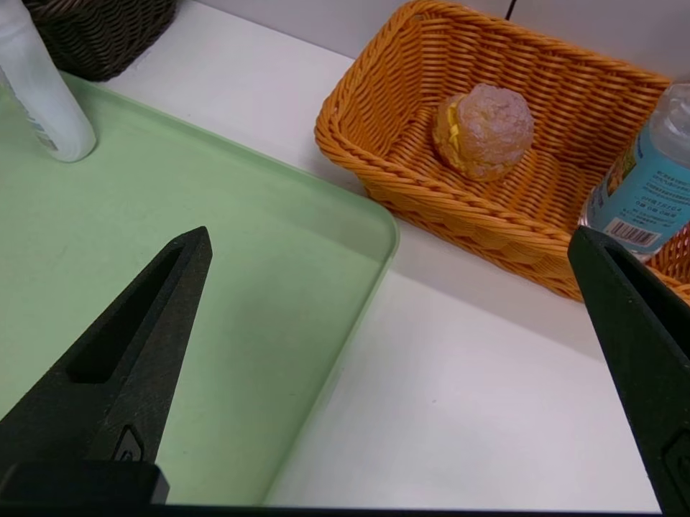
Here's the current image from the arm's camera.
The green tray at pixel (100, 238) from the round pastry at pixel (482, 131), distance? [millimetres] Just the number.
295
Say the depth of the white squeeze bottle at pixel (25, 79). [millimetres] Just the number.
312
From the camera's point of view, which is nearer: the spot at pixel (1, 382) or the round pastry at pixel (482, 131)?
spot at pixel (1, 382)
